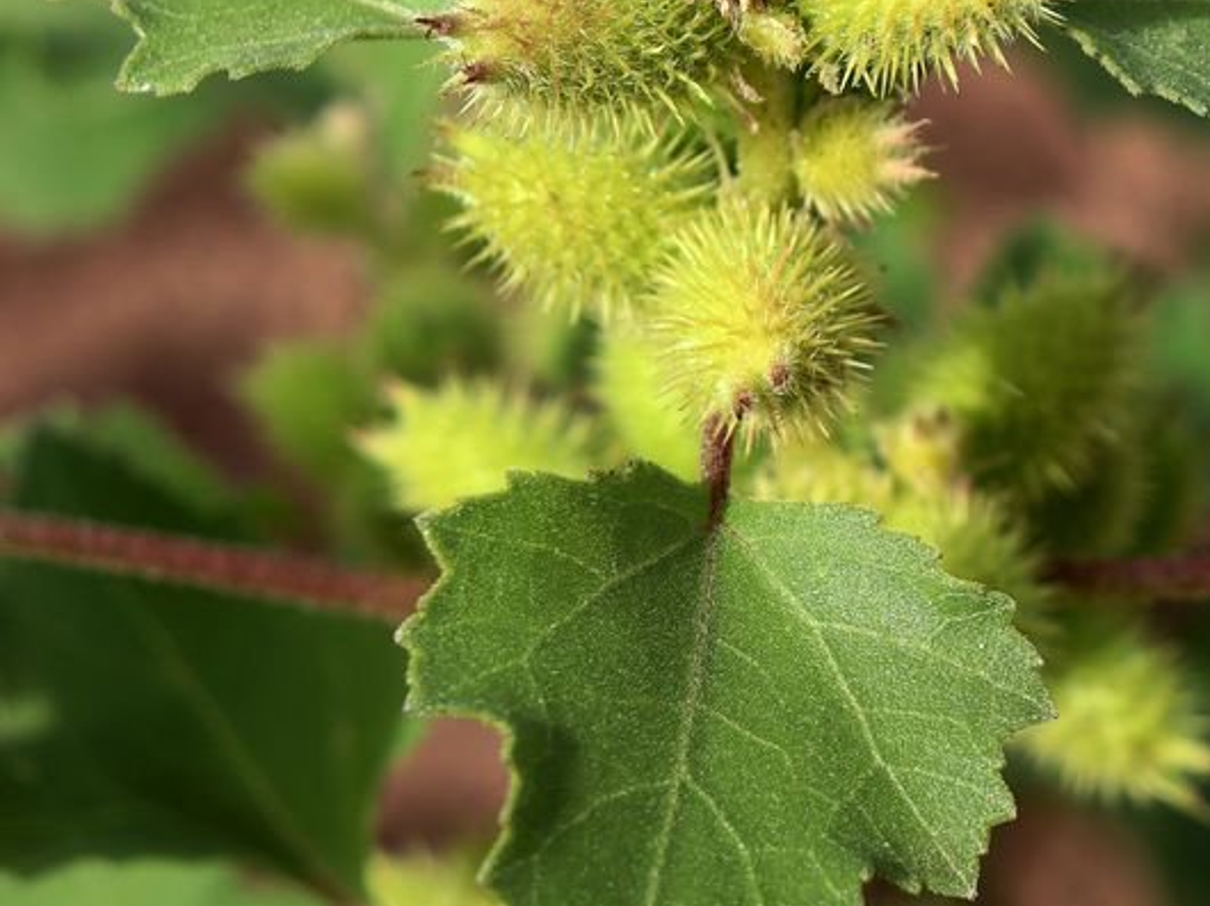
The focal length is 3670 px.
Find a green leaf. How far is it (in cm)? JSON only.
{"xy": [708, 751], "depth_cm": 24.1}
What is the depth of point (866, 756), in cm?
24.3
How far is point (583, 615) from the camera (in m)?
0.24
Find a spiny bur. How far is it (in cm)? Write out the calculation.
Pixel: (581, 28)
Edges: (423, 19), (729, 37)
Apparent size = √((729 − 423)² + (37 − 19)²) = 307 px
Physical size ≈ 2.0 cm
Depth = focal length × physical size / apparent size = 3670 × 2.0 / 307 = 23.9 cm
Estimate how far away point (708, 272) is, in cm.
24.9
